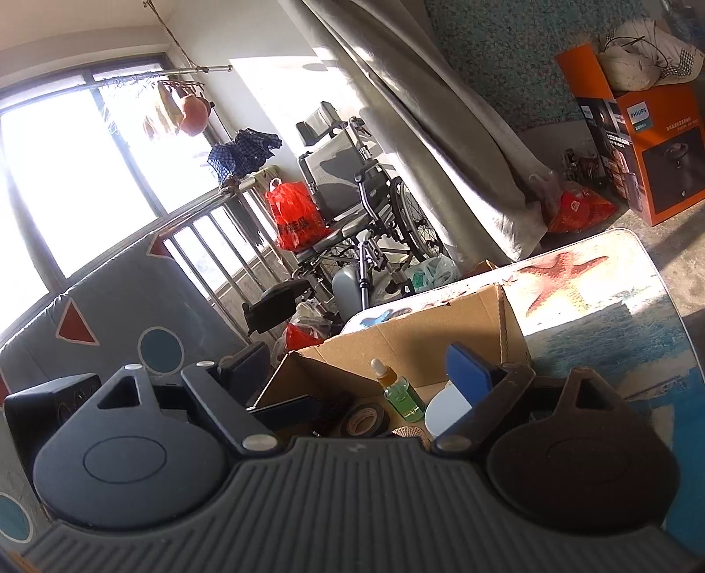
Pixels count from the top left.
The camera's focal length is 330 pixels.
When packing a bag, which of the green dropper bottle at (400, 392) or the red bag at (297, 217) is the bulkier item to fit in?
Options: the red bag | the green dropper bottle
the red bag

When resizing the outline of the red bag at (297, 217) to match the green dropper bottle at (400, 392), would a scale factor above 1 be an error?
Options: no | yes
yes

